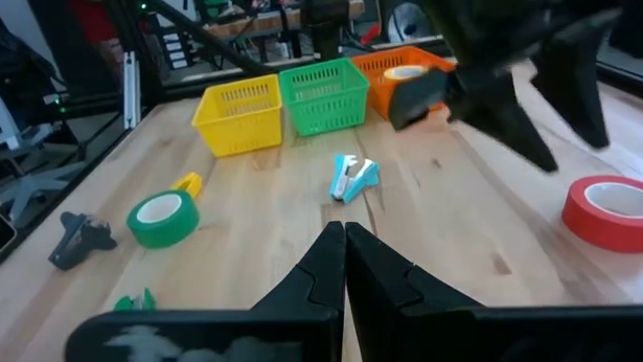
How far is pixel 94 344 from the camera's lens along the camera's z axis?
3.3cm

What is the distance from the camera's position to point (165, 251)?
0.306 metres

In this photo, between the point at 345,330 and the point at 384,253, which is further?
the point at 345,330

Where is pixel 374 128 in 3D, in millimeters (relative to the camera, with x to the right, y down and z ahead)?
(70, -69, 447)

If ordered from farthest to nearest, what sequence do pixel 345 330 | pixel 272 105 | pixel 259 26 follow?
pixel 259 26 → pixel 272 105 → pixel 345 330

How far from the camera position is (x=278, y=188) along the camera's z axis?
36.3cm

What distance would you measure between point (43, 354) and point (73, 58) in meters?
3.539

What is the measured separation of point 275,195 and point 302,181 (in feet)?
0.110

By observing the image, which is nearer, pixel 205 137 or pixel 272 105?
pixel 205 137

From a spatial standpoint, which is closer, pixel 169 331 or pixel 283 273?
pixel 169 331

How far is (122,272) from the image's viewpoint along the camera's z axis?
0.952 ft

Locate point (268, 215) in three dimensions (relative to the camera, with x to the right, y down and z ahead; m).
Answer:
(-0.051, 0.033, 0.328)

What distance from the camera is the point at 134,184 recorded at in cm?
41.6

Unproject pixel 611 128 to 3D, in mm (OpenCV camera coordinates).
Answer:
(312, -57, 366)

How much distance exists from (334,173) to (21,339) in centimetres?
29.5

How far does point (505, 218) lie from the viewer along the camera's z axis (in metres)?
0.280

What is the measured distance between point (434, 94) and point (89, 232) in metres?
0.314

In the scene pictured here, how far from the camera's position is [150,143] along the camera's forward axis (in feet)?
1.694

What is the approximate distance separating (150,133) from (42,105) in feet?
1.069

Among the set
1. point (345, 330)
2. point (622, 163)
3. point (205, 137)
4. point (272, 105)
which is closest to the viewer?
point (345, 330)

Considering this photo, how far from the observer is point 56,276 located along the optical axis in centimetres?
29.8

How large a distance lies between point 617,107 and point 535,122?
0.329ft

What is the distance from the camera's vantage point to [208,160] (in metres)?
0.441
